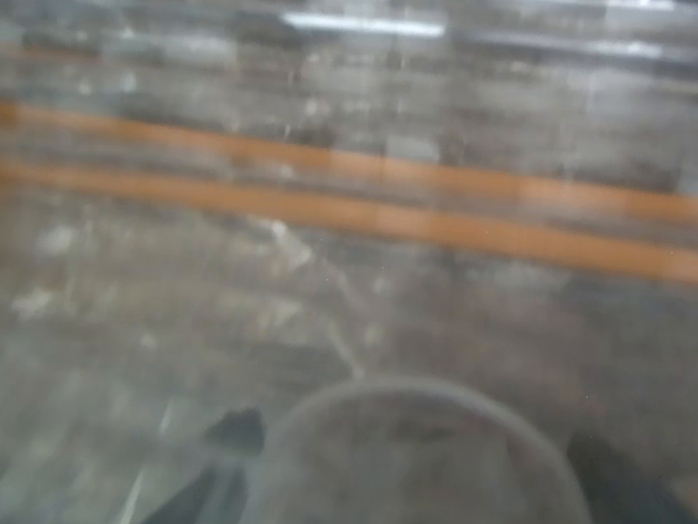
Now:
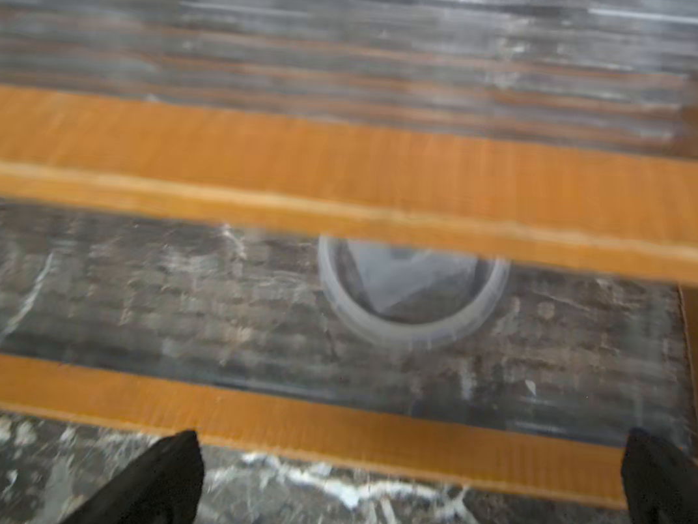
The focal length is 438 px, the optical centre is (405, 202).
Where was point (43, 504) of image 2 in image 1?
out of view
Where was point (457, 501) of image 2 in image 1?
out of view
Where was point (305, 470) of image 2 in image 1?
out of view
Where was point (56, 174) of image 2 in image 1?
moved
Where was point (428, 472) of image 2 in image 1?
out of view
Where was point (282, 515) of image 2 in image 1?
out of view
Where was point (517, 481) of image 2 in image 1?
out of view
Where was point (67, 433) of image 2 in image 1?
out of view
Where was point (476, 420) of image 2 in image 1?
out of view
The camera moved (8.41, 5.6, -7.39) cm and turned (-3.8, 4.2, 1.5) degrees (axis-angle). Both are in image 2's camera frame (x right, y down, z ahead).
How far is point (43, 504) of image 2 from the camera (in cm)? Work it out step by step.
In image 1: out of view, so can't triangulate
Depth ≈ 19.2 cm
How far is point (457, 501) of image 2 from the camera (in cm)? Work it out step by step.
In image 1: out of view, so can't triangulate
Depth ≈ 19.2 cm
